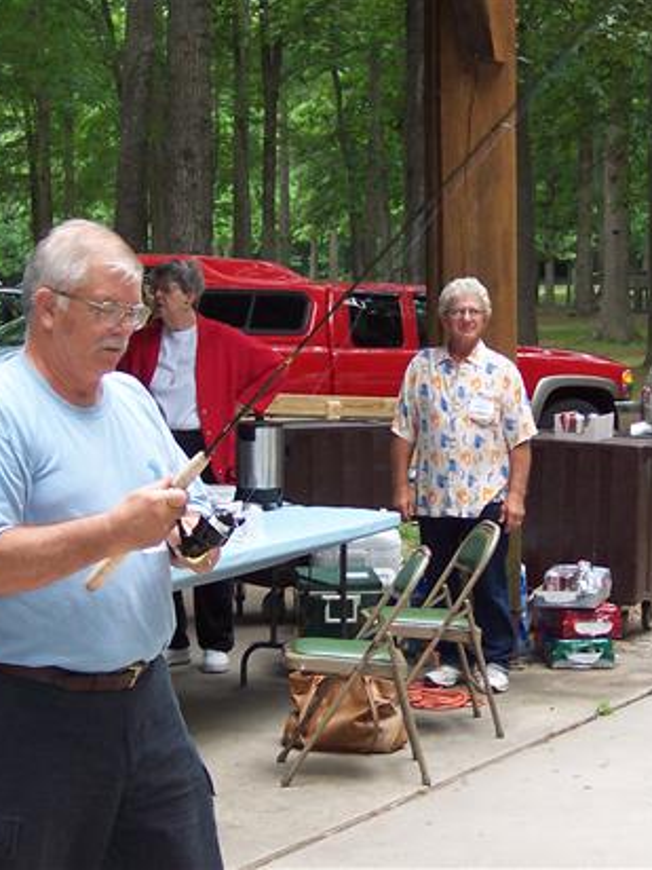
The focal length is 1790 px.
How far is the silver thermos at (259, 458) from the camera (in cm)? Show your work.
Edges: (263, 419), (262, 507)
Physical size across the view ≈ 38.3 cm
Size in the image = sqrt((263 - 262)^2 + (507 - 419)^2) = 88 px
Distance from the camera = focal length * physical size / size in the image = 1790 * 38.3 / 88 = 779.1 cm
